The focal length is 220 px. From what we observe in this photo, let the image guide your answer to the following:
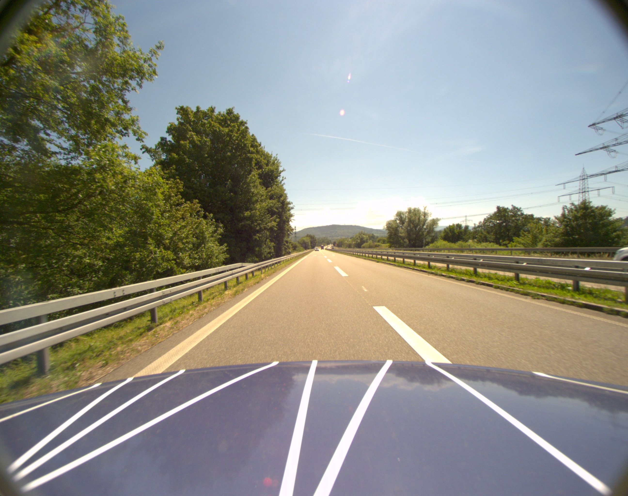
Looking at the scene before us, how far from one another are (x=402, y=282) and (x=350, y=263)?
11373mm

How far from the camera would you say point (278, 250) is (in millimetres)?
27386

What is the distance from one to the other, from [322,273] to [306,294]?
630 cm

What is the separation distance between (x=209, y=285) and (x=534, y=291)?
10003mm

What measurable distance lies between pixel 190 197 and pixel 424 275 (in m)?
15.3

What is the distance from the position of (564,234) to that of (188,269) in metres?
39.9

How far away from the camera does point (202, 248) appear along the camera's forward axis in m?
11.5

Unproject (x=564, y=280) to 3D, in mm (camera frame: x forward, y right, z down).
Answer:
(5890, 6652, 805)

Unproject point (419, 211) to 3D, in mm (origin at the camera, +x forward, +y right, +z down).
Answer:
(68483, 32438, -12110)

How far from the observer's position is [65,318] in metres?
3.19

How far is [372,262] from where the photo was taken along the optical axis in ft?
69.5

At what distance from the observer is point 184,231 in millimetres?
10769

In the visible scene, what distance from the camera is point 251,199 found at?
18667mm

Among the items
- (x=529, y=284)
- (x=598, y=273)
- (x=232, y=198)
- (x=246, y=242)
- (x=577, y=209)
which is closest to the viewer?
(x=598, y=273)

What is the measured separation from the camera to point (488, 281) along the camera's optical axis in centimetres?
858

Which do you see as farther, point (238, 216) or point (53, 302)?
point (238, 216)

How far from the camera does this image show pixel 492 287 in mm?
7613

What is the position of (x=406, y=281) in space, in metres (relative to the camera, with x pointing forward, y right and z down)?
(10.19, 4.20, 1.41)

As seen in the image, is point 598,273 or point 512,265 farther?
point 512,265

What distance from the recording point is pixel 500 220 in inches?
2139

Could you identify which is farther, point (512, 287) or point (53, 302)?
point (53, 302)

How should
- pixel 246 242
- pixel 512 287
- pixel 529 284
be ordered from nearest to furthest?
1. pixel 512 287
2. pixel 529 284
3. pixel 246 242

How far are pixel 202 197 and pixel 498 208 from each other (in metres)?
67.7
